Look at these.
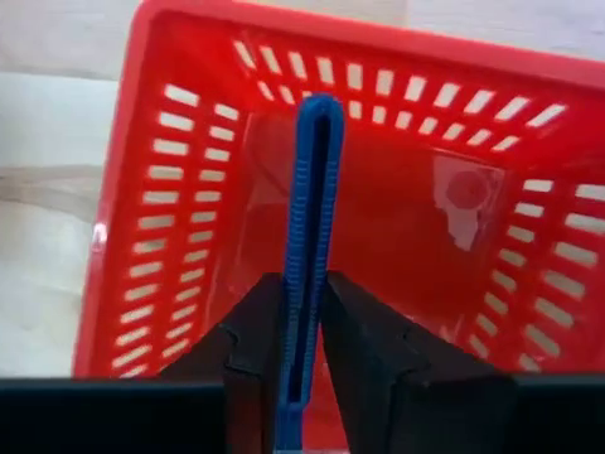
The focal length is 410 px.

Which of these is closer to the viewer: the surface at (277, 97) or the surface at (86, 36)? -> The surface at (277, 97)
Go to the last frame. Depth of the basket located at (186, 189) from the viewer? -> 12.8 cm
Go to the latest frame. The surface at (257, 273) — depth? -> 14.7 cm
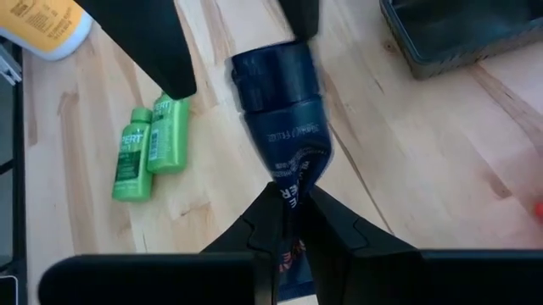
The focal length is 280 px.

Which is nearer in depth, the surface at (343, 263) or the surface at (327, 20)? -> The surface at (343, 263)
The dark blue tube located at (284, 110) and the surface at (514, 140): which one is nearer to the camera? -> The dark blue tube located at (284, 110)
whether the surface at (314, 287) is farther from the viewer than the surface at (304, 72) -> Yes
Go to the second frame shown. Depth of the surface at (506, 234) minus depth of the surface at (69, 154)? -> -15.1 cm
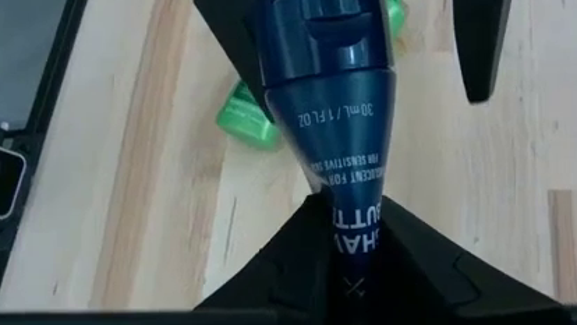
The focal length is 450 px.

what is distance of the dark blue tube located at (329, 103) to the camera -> 8.3 cm
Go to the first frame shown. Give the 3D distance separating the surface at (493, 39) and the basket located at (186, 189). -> 10.4 cm
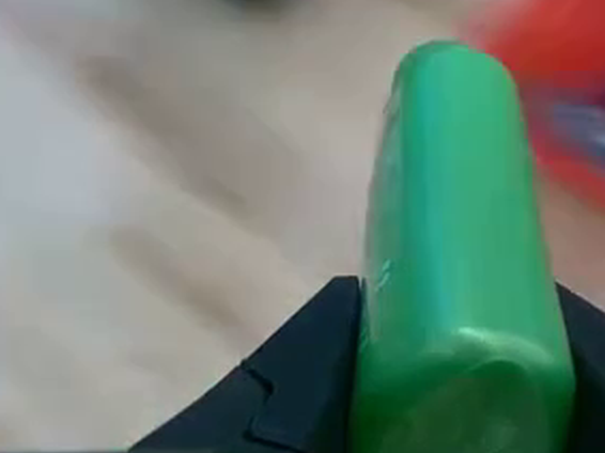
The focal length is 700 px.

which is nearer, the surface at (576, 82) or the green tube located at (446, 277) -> The green tube located at (446, 277)
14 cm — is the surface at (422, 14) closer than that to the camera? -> No
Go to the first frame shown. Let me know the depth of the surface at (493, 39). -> 12.7 cm
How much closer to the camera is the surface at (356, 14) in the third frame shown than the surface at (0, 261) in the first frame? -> 8.9 cm
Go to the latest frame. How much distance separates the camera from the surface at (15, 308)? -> 34.0 cm
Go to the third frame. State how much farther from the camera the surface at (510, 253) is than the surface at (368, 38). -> 13.0 cm
